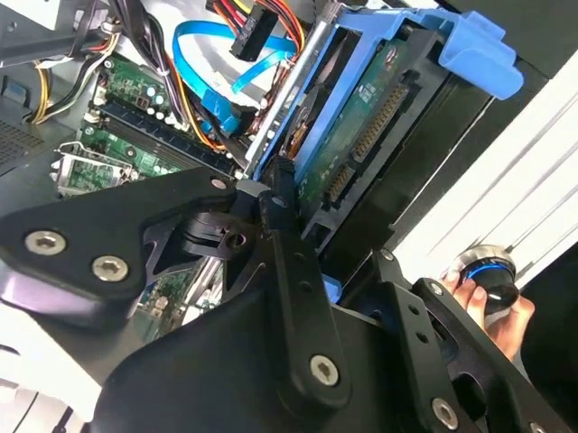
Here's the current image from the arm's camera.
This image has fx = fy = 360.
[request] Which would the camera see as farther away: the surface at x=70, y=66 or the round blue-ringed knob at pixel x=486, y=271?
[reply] The round blue-ringed knob at pixel x=486, y=271.
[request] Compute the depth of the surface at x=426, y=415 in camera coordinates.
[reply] 2.5 inches.
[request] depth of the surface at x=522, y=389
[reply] 3.4 inches.
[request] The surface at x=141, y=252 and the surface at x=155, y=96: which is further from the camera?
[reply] The surface at x=155, y=96.
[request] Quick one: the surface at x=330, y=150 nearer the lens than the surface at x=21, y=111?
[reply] Yes.
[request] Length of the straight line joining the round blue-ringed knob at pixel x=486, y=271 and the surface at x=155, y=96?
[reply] 15.6 inches.
